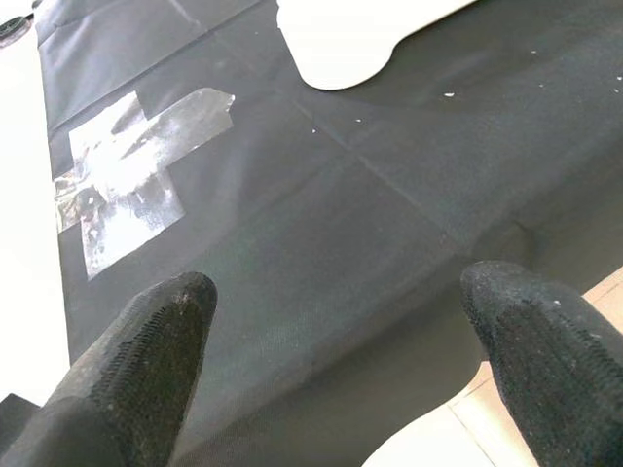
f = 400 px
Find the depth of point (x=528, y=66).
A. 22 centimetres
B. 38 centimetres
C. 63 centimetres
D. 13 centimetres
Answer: A.
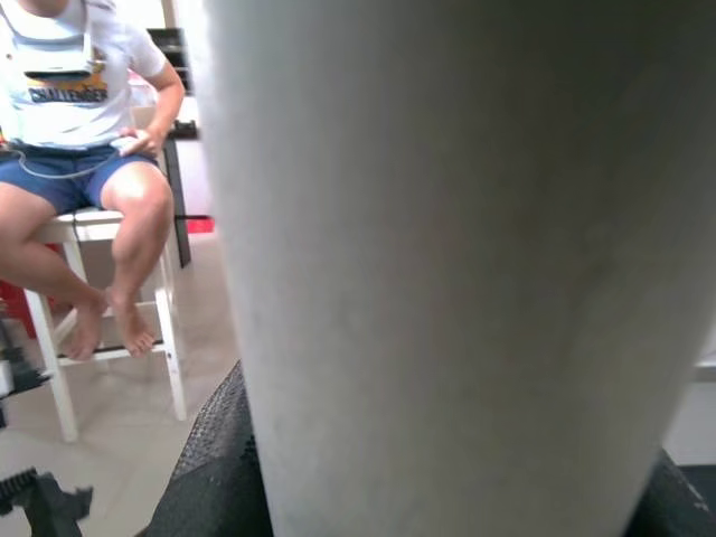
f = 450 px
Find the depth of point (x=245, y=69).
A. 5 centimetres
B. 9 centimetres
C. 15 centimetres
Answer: A.
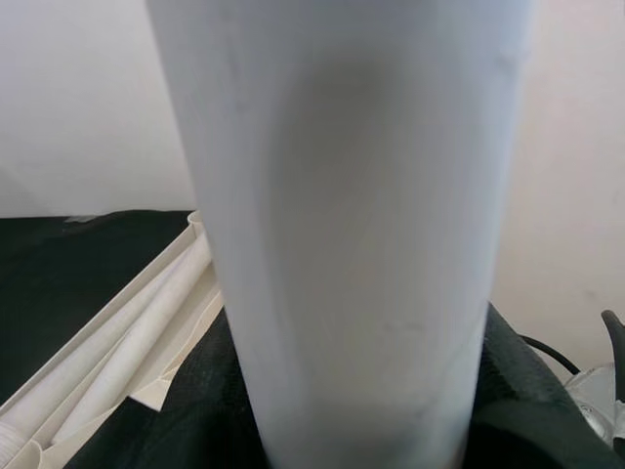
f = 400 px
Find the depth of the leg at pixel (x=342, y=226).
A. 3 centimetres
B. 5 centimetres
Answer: B.
